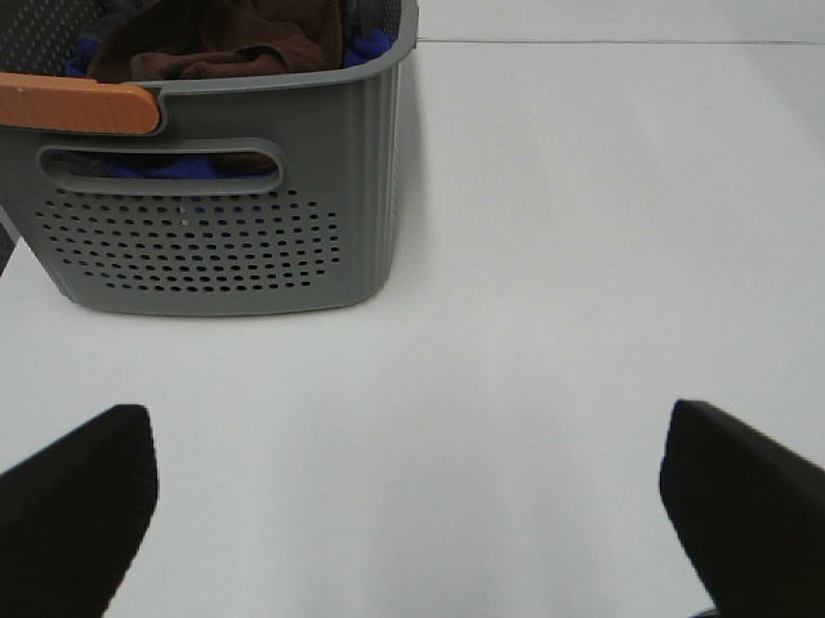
The towel at pixel (226,39) lies to the gripper's left.
On the wrist cam picture, the towel at pixel (226,39) is away from where the fingers aim, vertically, by 7.2 cm up.
The distance from the fingertips to the grey perforated basket at pixel (221,245) is 28.8 cm.
To be level with the towel at pixel (226,39), the gripper must still advance 39.2 cm.
